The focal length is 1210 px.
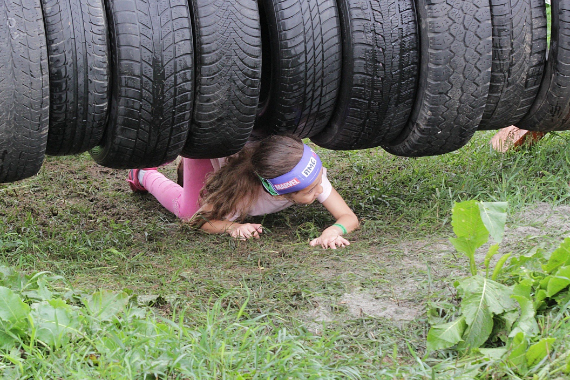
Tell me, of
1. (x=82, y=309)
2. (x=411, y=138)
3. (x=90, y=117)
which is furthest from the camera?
(x=411, y=138)

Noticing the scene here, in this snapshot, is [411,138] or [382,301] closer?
[382,301]

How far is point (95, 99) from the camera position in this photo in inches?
218

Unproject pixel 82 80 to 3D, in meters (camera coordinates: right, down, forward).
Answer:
(-0.91, -0.49, 5.46)

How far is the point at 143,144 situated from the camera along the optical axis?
19.4 ft

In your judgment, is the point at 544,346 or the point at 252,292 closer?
the point at 544,346

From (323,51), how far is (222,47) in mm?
602

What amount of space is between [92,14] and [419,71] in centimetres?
183

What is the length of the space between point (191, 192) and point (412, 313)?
3416mm

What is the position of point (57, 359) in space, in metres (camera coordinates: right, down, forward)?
(-0.75, 0.56, 4.00)

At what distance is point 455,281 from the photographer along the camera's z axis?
15.3 ft

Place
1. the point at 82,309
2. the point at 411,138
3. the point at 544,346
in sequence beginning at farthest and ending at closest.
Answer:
the point at 411,138 → the point at 82,309 → the point at 544,346

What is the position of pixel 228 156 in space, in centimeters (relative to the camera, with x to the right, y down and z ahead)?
(-33, -19, 701)

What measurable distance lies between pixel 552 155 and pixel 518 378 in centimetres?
456

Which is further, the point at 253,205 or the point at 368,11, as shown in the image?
the point at 253,205

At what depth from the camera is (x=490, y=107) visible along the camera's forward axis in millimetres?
6753

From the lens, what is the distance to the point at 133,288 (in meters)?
5.41

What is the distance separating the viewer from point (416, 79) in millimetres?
6384

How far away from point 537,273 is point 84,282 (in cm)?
210

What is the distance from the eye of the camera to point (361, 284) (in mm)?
5319

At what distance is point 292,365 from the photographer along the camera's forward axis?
13.2ft

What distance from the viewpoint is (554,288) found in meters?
4.36

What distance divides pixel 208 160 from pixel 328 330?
12.0ft
